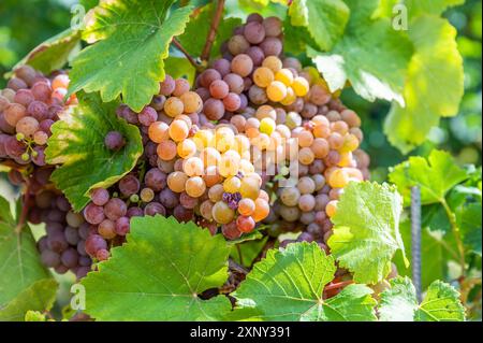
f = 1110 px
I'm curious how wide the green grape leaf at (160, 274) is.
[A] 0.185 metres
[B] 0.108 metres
[B] 0.108 metres

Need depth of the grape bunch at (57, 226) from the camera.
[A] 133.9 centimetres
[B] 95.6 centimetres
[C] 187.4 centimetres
[B] 95.6 centimetres

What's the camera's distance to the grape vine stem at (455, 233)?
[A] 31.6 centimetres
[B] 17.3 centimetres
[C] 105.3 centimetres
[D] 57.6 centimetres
[C] 105.3 centimetres

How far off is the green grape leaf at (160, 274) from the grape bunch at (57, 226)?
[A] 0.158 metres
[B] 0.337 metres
[A] 0.158 metres

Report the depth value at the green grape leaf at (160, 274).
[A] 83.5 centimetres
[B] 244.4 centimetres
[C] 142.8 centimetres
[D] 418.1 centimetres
[A] 83.5 centimetres

